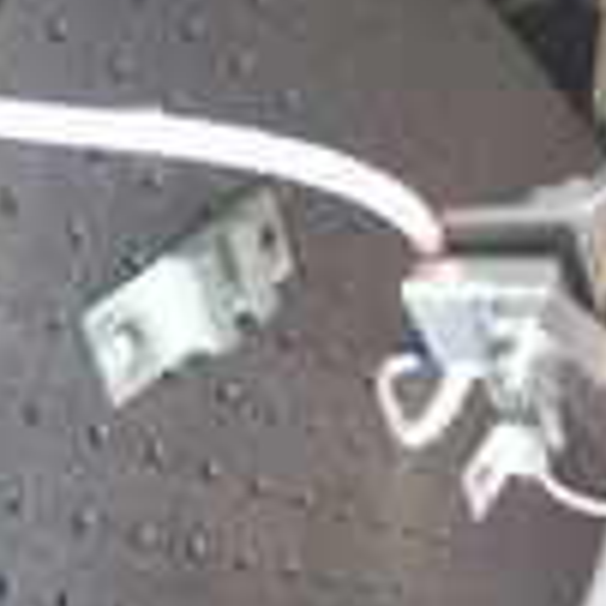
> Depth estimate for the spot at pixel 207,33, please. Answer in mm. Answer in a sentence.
I'd say 252 mm.
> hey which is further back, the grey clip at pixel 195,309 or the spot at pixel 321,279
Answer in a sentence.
The spot at pixel 321,279 is further.
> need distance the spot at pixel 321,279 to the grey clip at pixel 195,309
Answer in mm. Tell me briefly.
Around 75 mm.
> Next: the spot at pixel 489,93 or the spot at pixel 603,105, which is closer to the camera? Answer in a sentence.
The spot at pixel 489,93 is closest.
